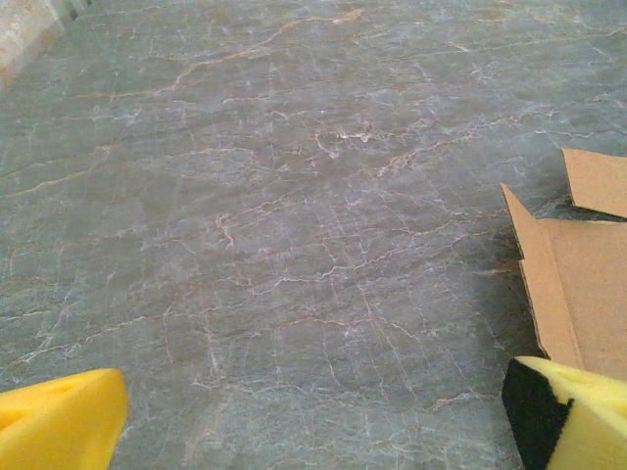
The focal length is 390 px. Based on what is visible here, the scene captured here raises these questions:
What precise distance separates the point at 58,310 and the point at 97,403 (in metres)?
0.13

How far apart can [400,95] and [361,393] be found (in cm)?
20.9

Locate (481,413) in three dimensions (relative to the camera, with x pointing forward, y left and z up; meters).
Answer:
(0.151, -0.068, -0.070)

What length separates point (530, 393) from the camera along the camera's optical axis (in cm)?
8.2

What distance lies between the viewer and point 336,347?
0.561 ft

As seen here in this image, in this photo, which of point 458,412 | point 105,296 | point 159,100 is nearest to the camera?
point 458,412

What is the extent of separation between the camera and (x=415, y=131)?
25.3cm

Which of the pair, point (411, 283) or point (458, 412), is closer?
point (458, 412)

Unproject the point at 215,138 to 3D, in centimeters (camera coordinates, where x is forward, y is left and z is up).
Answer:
(26.2, 6.4, 6.6)

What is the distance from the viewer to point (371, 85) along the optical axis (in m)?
0.29

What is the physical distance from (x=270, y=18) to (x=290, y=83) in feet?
0.37

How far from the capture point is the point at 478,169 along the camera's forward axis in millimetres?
229

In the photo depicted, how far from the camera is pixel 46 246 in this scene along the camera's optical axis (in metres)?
0.21

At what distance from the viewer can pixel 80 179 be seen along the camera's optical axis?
246 millimetres

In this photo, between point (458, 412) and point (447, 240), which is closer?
point (458, 412)

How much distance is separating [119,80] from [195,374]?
0.855ft

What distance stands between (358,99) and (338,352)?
0.19m

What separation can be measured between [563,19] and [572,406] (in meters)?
0.38

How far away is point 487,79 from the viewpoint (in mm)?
283

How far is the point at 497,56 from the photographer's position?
0.30 m

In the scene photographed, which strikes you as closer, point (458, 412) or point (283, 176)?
point (458, 412)

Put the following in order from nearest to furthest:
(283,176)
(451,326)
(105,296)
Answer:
(451,326) < (105,296) < (283,176)

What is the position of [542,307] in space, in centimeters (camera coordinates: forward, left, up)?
(14.9, -9.1, -2.8)
